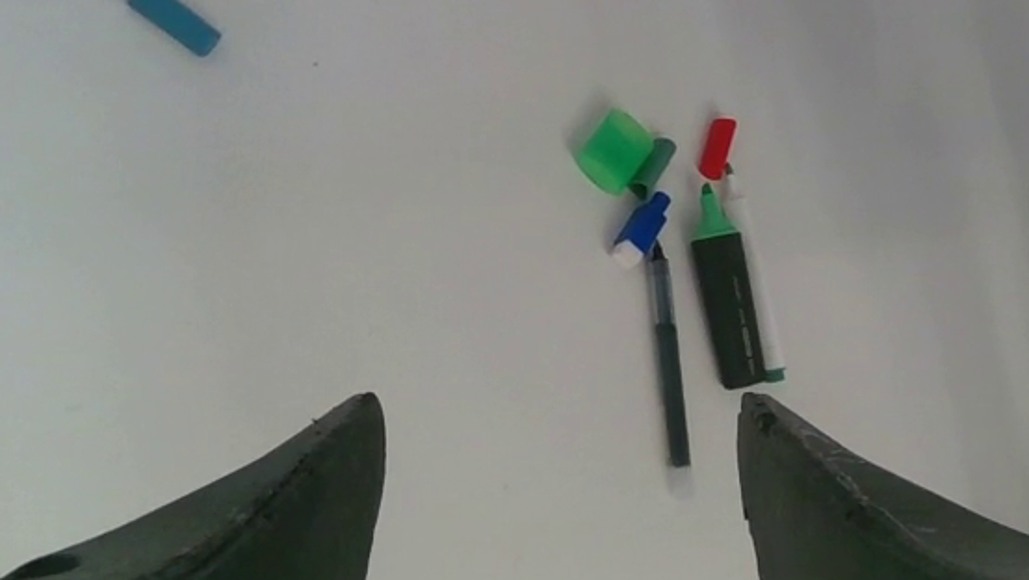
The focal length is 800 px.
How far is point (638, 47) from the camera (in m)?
0.389
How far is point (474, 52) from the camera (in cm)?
34.5
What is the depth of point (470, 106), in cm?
34.1
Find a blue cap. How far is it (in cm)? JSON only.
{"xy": [638, 235], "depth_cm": 36.0}
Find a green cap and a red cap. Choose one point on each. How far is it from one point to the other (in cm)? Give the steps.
Green cap: pixel (615, 151), depth ≈ 36.1 cm
Red cap: pixel (719, 132), depth ≈ 39.6 cm
Offset in the image plane ≈ 5.6 cm
Depth offset = 39.6 − 36.1 = 3.5 cm
Total distance = √(offset in the image plane² + depth offset²) = √(5.6² + 3.5²) = 6.6 cm
